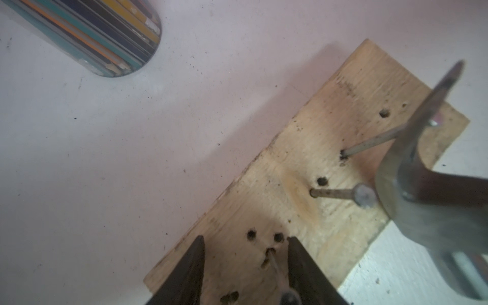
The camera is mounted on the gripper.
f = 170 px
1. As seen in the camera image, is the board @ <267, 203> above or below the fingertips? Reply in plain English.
In the camera image, the board @ <267, 203> is above the fingertips.
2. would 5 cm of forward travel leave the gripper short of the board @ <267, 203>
No
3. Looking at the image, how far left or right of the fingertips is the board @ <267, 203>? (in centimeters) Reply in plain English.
Measured sideways from the fingers, the position of the board @ <267, 203> is 1.4 cm right.
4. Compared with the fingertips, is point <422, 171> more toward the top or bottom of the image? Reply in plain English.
Point <422, 171> is nearer the top of the image than the fingertips.
